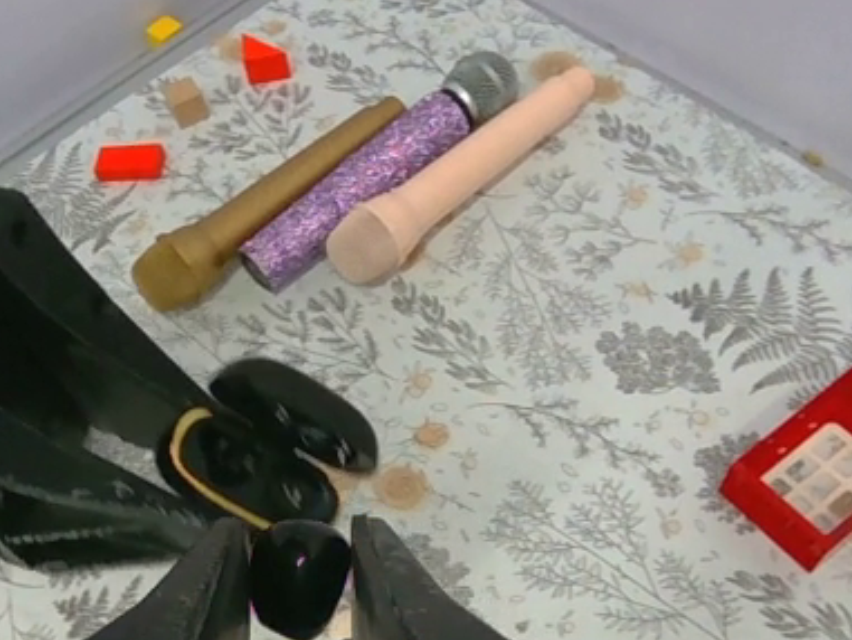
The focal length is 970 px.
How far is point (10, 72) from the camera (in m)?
0.813
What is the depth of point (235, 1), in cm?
85.1
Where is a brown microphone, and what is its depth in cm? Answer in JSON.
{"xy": [186, 258], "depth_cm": 63.4}
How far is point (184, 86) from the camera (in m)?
0.743
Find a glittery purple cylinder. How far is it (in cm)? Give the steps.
Location: (285, 251)
Edges: (252, 277), (460, 103)
Size in pixels = sqrt((460 - 252)^2 + (277 - 103)^2) = 271 px
Actual size: about 19.1 cm
Distance = focal length * actual size / size in pixels = 970 * 19.1 / 271 = 68.4 cm
